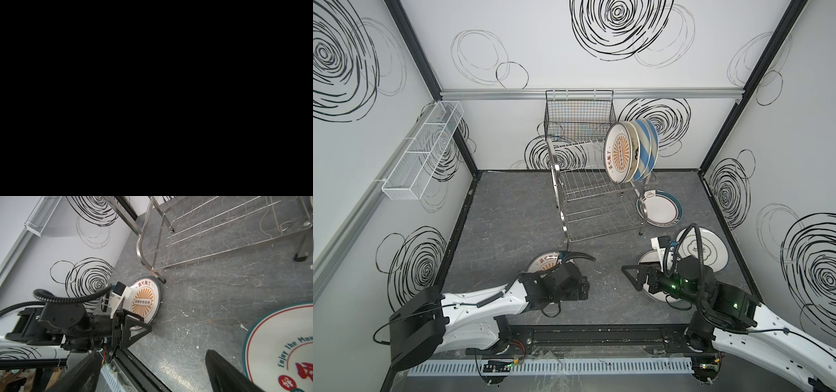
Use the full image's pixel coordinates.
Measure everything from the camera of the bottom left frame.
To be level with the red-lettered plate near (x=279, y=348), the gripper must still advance 6.4 centimetres.
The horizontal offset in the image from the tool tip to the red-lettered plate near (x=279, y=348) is 22.0 centimetres to the right.
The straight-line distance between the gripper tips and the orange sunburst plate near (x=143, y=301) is 33.4 centimetres.
